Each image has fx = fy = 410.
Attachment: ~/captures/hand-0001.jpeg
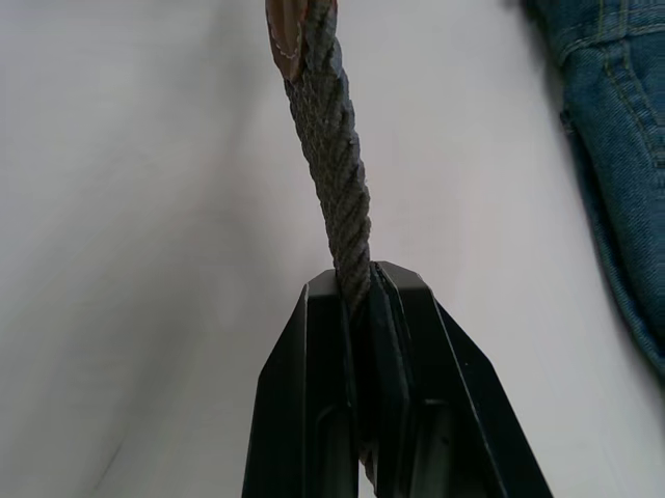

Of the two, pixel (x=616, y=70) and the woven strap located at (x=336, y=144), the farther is pixel (x=616, y=70).
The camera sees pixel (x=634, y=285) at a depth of 6.6 in.
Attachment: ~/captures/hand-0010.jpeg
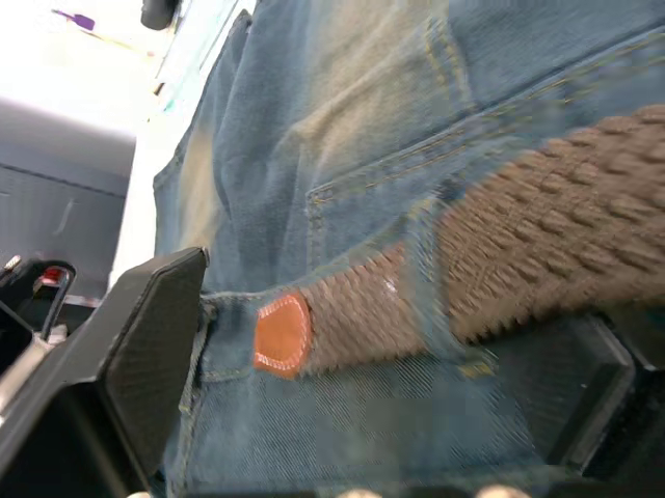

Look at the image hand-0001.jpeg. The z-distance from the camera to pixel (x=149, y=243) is 6.0 in.
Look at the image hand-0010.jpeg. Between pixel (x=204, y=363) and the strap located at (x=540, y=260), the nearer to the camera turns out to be the strap located at (x=540, y=260).
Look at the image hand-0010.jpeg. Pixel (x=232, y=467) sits 6.7 in from the camera.
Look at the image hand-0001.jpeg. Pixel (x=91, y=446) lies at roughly 5.2 in from the camera.
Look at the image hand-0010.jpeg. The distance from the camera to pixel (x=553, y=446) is 2.8 in.
